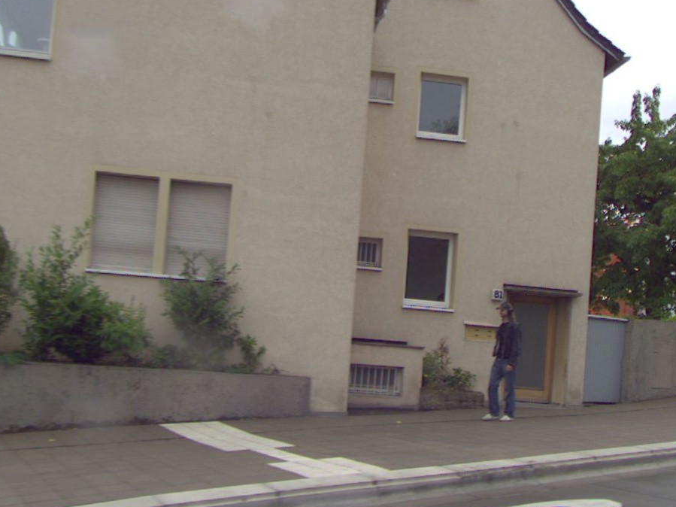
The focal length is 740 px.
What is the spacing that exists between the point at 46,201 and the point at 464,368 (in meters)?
8.04

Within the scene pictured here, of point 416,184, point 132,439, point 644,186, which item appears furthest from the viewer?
point 644,186

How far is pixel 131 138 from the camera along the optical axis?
11.7 meters

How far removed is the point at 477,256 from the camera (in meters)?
14.8

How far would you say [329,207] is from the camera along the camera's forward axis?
1204 cm

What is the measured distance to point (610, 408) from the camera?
13071 mm

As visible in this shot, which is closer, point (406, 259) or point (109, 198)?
point (109, 198)

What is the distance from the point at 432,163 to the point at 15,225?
775 cm

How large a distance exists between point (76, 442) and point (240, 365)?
3.27 m

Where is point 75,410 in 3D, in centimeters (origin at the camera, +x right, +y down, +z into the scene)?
(-353, 202, 971)

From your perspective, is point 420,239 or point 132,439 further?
point 420,239

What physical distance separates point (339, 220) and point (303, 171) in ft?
3.13

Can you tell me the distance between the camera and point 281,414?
36.4 feet

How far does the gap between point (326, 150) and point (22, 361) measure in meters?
5.58

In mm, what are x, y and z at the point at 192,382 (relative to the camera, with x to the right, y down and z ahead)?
(-2131, 1807, 10603)

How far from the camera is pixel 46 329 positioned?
979cm

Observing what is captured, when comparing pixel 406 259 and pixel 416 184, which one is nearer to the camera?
pixel 416 184

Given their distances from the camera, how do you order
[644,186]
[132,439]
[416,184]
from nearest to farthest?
[132,439]
[416,184]
[644,186]

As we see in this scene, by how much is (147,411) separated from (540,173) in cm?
908

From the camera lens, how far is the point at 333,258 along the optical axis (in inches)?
470

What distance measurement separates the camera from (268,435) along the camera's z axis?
9.00m

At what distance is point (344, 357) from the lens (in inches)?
464

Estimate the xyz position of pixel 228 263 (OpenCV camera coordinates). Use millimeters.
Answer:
(-1703, 161, 11527)
